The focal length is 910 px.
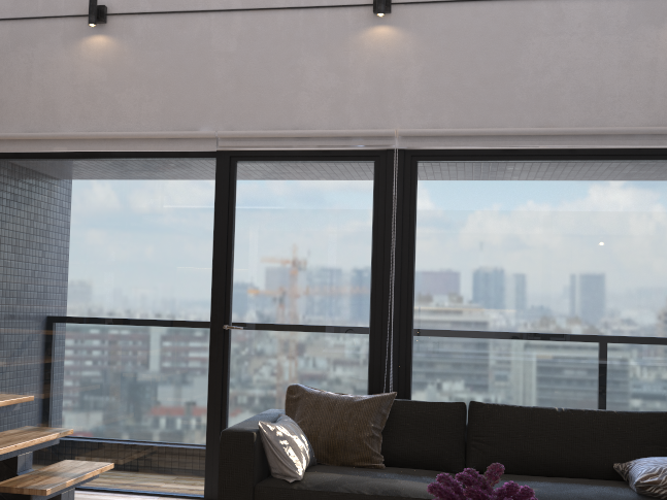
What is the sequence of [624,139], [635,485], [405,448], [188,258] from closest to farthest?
[635,485], [405,448], [624,139], [188,258]

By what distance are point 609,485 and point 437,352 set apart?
1282mm

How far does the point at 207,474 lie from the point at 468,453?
1.61 m

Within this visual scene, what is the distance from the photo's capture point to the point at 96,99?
5.48 metres

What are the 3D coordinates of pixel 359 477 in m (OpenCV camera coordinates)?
(0.11, 1.01, 4.04)

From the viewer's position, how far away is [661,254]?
5031 mm

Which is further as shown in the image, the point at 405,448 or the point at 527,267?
the point at 527,267

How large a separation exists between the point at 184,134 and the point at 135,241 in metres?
0.71

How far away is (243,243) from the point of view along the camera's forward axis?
5365 millimetres

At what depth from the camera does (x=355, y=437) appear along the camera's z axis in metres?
4.39

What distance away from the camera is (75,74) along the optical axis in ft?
18.1

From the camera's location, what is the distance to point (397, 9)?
5254 millimetres

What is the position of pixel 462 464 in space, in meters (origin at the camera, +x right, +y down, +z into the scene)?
(0.63, 1.05, 4.50)

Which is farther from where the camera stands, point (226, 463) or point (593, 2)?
point (593, 2)

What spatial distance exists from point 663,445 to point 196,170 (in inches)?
116

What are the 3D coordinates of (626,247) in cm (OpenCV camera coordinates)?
(158, -1, 506)

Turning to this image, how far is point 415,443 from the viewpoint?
4527 mm

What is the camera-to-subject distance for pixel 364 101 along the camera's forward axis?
5.24 meters

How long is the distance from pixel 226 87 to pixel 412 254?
1.46 meters

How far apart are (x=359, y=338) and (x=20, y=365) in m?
2.10

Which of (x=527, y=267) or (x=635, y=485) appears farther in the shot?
(x=527, y=267)

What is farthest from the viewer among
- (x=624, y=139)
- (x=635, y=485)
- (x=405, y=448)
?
(x=624, y=139)

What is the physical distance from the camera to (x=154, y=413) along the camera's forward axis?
17.5 feet
